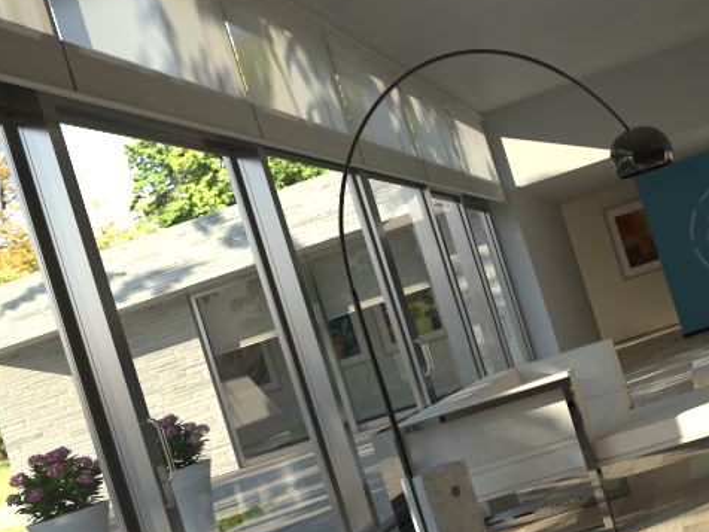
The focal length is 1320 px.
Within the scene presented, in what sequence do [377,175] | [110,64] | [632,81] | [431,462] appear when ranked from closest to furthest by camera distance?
1. [110,64]
2. [431,462]
3. [377,175]
4. [632,81]

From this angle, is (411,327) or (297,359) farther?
(411,327)

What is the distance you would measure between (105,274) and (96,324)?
0.19 meters

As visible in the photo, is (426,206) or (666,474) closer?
(666,474)

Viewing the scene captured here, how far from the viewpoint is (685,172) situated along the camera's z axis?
1660cm

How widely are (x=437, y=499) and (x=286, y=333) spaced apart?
172 centimetres

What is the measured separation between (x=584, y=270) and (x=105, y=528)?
55.8 feet

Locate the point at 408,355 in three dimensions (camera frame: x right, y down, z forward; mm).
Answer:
(333, 544, 8037)

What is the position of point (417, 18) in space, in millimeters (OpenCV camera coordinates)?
(434, -1676, 8999)

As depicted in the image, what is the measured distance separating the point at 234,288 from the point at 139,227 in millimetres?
839

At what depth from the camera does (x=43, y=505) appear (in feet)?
13.3

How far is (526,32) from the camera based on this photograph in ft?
34.2

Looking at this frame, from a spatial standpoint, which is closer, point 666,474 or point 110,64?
point 110,64

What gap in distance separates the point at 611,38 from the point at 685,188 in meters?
5.34

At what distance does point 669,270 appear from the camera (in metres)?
16.7

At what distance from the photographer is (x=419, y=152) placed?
1004cm

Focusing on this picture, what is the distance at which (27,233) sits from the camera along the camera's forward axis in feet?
14.8

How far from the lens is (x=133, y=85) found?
5.10 m

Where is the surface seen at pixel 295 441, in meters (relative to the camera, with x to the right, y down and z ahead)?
(-0.26, 0.79, 5.99)

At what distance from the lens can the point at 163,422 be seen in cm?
479

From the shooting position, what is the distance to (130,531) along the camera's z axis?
4487 millimetres

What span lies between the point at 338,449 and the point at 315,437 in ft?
0.42

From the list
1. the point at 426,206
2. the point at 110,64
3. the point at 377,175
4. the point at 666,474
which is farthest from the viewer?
the point at 426,206
